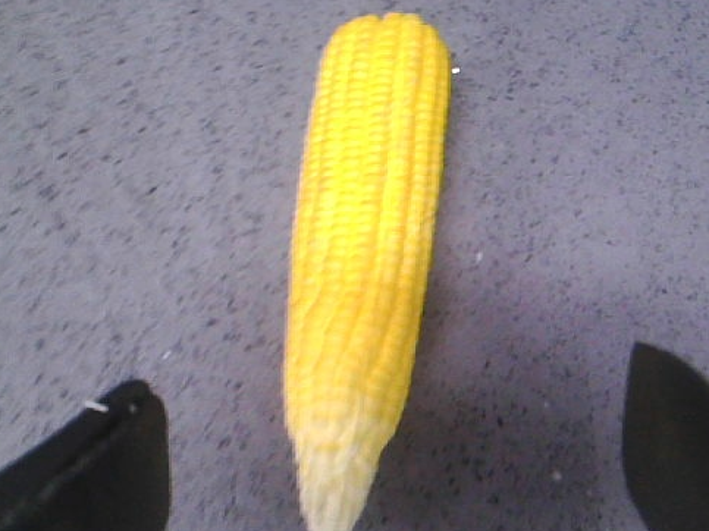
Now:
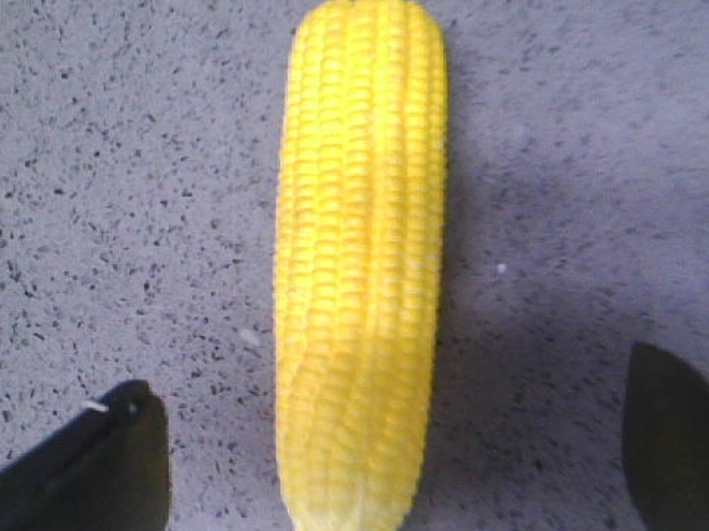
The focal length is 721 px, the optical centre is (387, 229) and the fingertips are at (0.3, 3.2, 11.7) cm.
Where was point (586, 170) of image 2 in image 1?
[554, 184]
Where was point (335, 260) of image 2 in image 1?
[351, 217]
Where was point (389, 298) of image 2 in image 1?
[393, 252]
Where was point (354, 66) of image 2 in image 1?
[378, 67]
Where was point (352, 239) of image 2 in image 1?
[367, 202]
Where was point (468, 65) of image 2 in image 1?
[463, 90]
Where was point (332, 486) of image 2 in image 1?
[334, 401]
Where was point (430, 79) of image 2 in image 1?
[438, 87]
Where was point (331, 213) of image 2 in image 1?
[350, 180]
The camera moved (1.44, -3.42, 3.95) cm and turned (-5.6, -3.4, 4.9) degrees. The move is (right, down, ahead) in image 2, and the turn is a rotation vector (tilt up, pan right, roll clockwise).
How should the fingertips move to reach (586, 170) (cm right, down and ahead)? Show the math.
In image 1: (554, 184)
Lens distortion: small
With the camera's turn undone = (554, 184) rotated by (5.6, 3.4, -4.9) degrees = (594, 95)
Shift in y = 95 − 170 = -75 px
Pixels from centre = 95 − 229 = -134 px
Depth = (focal length × move down − pixels from centre × move ahead) ÷ shift = (721 × (-3.42) − (-134) × 3.95) ÷ (-75) = (-2465.82 − (-529.3)) ÷ (-75) = -1936.52 ÷ (-75) = 25.8 cm
Right of the camera = (x − centre x) × depth ÷ focal length = (586 − 387) × 25.8 ÷ 721 = 7.1 cm
Down from the camera = (y − centre y) × depth ÷ focal length = (170 − 229) × 25.8 ÷ 721 = -2.1 cm
From the fingertips = (right, down, depth) − fingertips = (7.1, -2.1, 25.8) − (0.3, 3.2, 11.7) = (6.8, -5.3, 14.1) cm
Would closing now pinch that exact spot? no
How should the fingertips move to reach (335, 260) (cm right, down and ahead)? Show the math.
In image 1: (351, 217)
Lens distortion: small
With the camera's turn undone = (351, 217) rotated by (5.6, 3.4, -4.9) degrees = (390, 148)
Shift in y = 148 − 260 = -112 px
Pixels from centre = 148 − 229 = -81 px
Depth = (focal length × move down − pixels from centre × move ahead) ÷ shift = (721 × (-3.42) − (-81) × 3.95) ÷ (-112) = (-2465.82 − (-319.95)) ÷ (-112) = -2145.87 ÷ (-112) = 19.2 cm
Right of the camera = (x − centre x) × depth ÷ focal length = (335 − 387) × 19.2 ÷ 721 = -1.4 cm
Down from the camera = (y − centre y) × depth ÷ focal length = (260 − 229) × 19.2 ÷ 721 = 0.8 cm
From the fingertips = (right, down, depth) − fingertips = (-1.4, 0.8, 19.2) − (0.3, 3.2, 11.7) = (-1.7, -2.4, 7.5) cm
Would closing now pinch that exact spot? no
